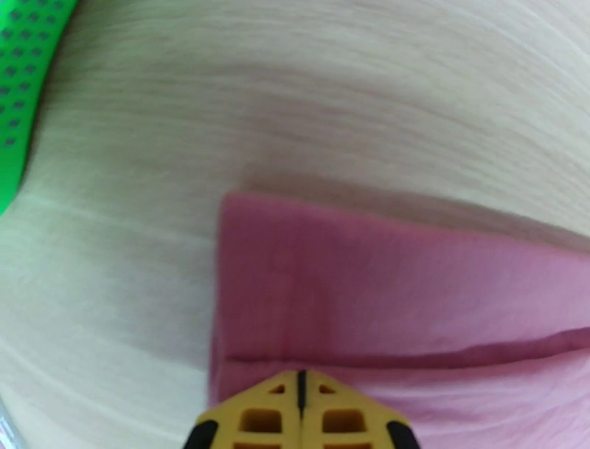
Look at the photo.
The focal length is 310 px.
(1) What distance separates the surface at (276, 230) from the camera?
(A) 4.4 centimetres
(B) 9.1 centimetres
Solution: B
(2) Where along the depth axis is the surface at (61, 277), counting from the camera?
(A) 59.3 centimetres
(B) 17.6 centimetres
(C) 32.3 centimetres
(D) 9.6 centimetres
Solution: D
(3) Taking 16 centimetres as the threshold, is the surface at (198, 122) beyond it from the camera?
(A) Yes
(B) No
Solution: B
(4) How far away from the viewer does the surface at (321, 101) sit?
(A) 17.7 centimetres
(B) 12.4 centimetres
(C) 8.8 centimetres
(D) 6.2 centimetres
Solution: C
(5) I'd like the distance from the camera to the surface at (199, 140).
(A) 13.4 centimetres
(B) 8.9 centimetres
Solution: B
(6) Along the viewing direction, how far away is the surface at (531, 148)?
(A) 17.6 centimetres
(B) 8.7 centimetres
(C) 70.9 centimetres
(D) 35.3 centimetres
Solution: B
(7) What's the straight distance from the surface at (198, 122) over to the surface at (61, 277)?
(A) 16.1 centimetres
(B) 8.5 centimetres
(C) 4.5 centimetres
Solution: B
